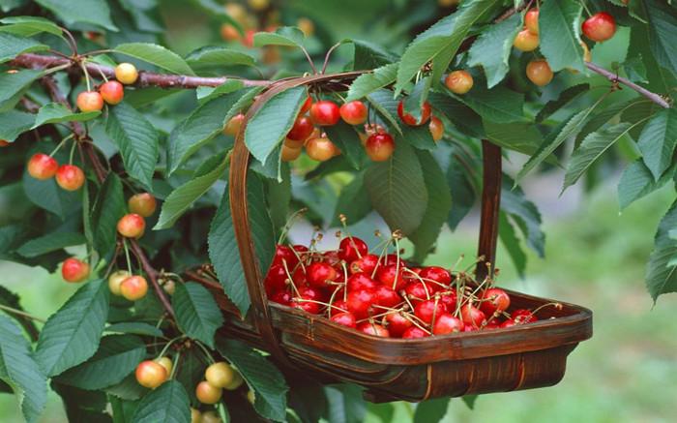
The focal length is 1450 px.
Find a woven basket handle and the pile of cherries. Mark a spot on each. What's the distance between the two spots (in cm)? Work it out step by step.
Woven basket handle: at (243, 204), depth: about 103.8 cm
Pile of cherries: at (386, 291), depth: about 106.1 cm
Offset across the image: about 12.1 cm
Depth offset = 106.1 - 103.8 = 2.3 cm
Total distance = sqrt(offset across the image^2 + depth offset^2) = sqrt(12.1^2 + 2.3^2) = 12.3 cm
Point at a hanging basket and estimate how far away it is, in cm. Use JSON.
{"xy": [387, 353], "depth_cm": 97.1}
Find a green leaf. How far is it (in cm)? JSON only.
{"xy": [230, 247], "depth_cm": 111.0}
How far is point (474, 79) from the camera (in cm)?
111.6
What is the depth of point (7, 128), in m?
1.137
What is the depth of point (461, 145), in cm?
139.0
